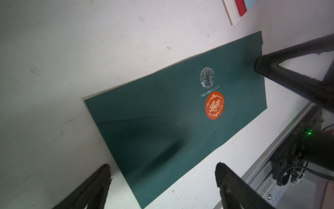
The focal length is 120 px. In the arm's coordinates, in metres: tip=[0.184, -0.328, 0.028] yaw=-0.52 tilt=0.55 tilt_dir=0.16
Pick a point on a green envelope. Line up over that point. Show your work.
Green envelope: pixel (180, 117)
Going straight down, the gripper lands at: (156, 156)
Error right in the image ≈ 0.025 m
Error up in the image ≈ 0.033 m
Image right, in the arm's axes = (cos(yaw), sin(yaw)) = (cos(-0.52), sin(-0.52)) = (0.868, -0.497)
Image up, in the arm's axes = (-sin(yaw), cos(yaw)) = (0.497, 0.868)
Move = error right × image right + error up × image up = 0.025 × (0.868, -0.497) + 0.033 × (0.497, 0.868) = (0.038, 0.016) m
Goal = tip + move = (0.184, -0.328) + (0.038, 0.016) = (0.222, -0.312) m
Distance to move = √(0.038² + 0.016²) = 0.041 m
Lined up already (within 0.02 m)? 0.041 ≥ 0.02, so no
